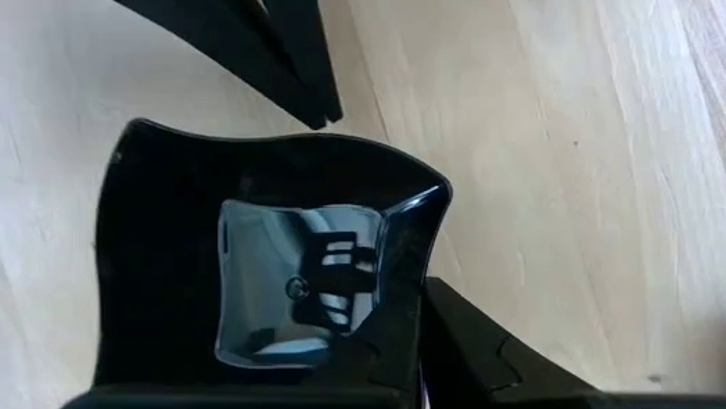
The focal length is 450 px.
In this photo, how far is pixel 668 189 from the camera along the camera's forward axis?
13.2cm

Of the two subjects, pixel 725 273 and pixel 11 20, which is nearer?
pixel 725 273

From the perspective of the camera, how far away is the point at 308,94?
11.2 centimetres

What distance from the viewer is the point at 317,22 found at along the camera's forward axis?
0.333ft

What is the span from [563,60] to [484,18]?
27 millimetres

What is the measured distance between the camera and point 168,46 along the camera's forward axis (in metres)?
0.15

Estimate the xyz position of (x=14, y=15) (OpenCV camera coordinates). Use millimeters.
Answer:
(-117, -63, 155)

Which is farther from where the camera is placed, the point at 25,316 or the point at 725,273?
the point at 25,316

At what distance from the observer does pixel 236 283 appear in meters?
0.14

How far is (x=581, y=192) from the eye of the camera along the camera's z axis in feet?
0.44

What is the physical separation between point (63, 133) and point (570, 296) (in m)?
0.17

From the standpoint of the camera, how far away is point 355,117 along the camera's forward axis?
0.14 meters

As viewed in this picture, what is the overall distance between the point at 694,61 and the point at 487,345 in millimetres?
121

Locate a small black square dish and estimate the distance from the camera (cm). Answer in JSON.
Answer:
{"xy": [262, 290], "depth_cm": 13.6}

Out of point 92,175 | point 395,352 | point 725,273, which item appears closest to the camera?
point 395,352

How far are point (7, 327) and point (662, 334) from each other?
0.705 feet

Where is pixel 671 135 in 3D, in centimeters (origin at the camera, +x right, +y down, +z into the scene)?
(9.3, -2.1, 13.2)

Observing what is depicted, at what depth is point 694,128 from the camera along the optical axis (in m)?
0.13
